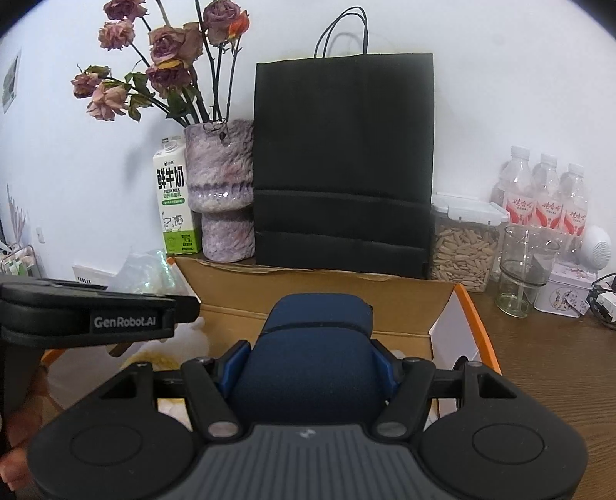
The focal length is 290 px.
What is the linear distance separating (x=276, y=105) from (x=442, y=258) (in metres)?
0.320

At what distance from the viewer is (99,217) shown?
73.7cm

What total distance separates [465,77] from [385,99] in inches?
7.50

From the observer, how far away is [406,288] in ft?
0.905

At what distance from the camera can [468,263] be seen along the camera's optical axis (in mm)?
364

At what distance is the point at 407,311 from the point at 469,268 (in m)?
0.158

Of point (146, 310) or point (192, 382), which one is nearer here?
point (192, 382)

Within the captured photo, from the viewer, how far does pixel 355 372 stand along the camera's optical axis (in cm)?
10.0

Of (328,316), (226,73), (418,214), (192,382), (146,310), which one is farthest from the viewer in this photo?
(226,73)

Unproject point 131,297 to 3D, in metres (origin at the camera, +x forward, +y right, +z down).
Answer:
(0.107, -0.077, 0.008)

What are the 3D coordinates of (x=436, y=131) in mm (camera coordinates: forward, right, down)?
(392, 211, -241)

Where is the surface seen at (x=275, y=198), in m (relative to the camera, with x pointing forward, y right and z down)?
(0.410, -0.048, -0.117)

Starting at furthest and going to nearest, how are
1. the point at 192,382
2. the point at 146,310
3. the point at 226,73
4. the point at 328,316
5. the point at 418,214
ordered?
1. the point at 226,73
2. the point at 418,214
3. the point at 328,316
4. the point at 146,310
5. the point at 192,382

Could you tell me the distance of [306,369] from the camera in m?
0.100

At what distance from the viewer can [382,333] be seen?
30.5 centimetres

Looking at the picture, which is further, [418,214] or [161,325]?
[418,214]

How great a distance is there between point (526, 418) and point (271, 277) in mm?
279

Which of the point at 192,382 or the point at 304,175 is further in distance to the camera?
the point at 304,175

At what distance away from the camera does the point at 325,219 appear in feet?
1.320

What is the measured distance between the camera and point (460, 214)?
0.330 m

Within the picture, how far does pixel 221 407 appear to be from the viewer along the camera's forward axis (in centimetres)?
6.5

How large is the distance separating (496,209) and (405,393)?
0.404 metres

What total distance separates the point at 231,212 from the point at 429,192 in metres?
0.309
